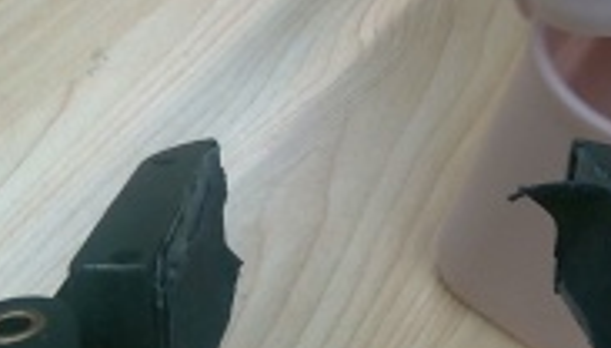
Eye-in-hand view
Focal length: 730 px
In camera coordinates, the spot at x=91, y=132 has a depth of 29.2cm.
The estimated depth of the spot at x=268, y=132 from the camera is 29.7cm.
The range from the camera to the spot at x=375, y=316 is 26.1cm.
